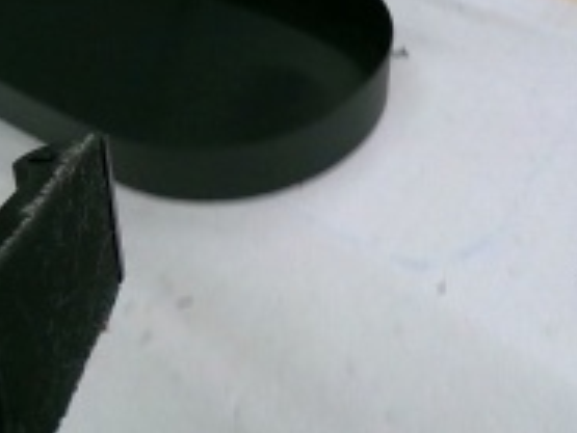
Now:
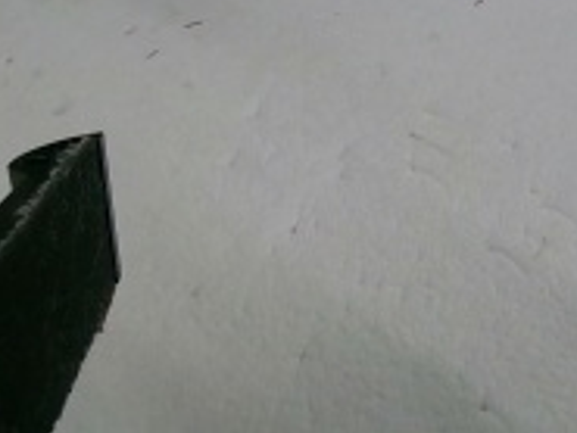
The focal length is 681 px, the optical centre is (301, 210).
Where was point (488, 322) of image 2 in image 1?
out of view
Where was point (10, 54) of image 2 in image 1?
hidden
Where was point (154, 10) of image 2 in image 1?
[150, 284]
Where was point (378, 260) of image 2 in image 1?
out of view
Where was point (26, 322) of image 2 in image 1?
on the gripper
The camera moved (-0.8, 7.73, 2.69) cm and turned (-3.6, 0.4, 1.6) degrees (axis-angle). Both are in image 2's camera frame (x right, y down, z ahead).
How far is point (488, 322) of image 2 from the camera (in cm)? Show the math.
Match in image 1: out of view, so can't triangulate
Depth by eye ≈ 14.4 cm
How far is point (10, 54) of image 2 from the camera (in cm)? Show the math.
Match in image 1: hidden, so can't triangulate
Depth by eye ≈ 20.7 cm
